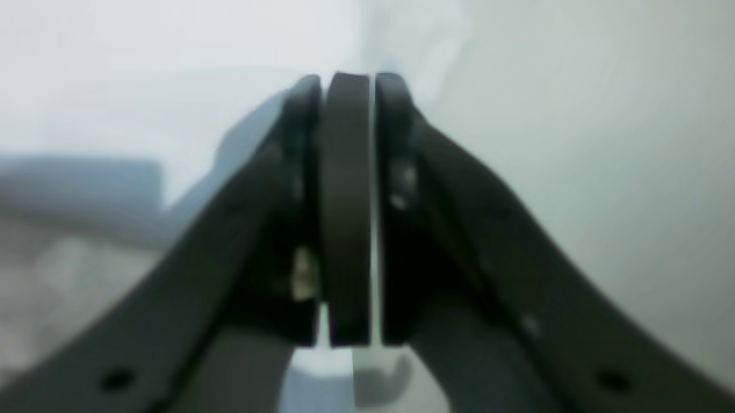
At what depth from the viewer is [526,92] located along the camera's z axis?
0.20 m

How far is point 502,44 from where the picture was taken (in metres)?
0.20

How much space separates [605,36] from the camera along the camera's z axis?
207 mm

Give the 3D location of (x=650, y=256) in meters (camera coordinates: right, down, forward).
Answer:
(0.105, 0.019, 0.232)

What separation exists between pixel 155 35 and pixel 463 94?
0.300 ft

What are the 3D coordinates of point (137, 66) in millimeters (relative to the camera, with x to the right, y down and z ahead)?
(-60, -37, 169)

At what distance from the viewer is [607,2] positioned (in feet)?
0.67

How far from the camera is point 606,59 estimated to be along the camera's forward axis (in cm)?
20.9

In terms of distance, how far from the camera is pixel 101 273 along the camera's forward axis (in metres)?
0.17

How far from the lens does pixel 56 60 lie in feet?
0.54

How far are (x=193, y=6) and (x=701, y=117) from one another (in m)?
0.18

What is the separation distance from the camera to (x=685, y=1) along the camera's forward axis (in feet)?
0.70

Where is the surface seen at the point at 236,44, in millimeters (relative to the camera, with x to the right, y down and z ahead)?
(-36, -45, 175)

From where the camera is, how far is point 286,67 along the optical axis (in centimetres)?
18.0
